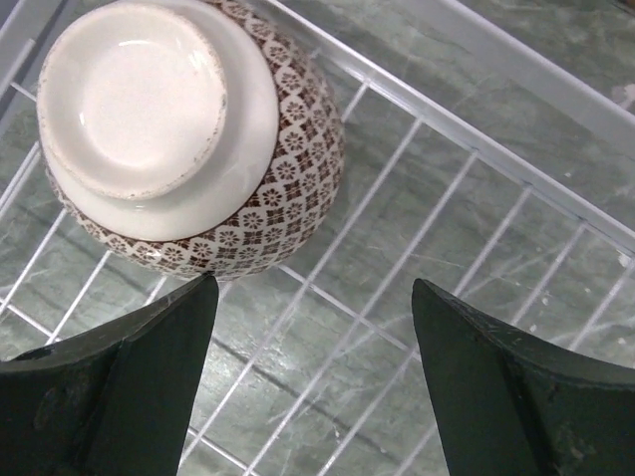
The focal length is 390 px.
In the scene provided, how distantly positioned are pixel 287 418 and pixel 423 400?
0.07 m

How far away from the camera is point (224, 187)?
120mm

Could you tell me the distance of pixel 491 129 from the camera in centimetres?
20.4

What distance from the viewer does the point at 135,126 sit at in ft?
0.36

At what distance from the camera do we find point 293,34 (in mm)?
208

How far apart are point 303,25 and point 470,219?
135 mm

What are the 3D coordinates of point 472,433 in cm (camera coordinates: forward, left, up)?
(8.1, -3.2, -4.1)

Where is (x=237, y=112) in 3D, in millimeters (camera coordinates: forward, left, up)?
(113, 23, 37)

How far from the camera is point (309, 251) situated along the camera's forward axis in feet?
0.69

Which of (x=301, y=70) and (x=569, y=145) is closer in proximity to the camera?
(x=301, y=70)

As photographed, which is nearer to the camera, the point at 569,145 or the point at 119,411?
the point at 119,411

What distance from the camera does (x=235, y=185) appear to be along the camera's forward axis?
121 millimetres

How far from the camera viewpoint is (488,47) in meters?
0.11

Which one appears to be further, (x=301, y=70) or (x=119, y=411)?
(x=301, y=70)

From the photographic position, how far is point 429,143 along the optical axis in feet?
0.67

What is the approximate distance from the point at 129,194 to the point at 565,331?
0.709 ft

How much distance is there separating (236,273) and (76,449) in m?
0.09
